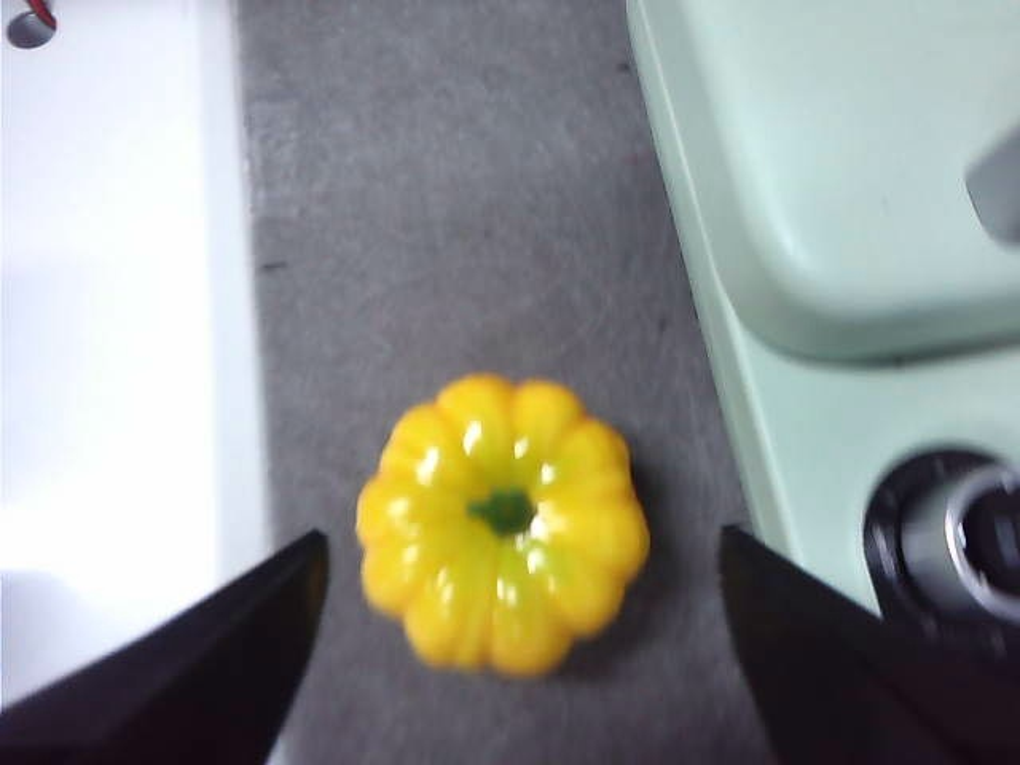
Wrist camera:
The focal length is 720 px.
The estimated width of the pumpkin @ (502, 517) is 7.5 cm.
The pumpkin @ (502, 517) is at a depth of 18.9 cm.
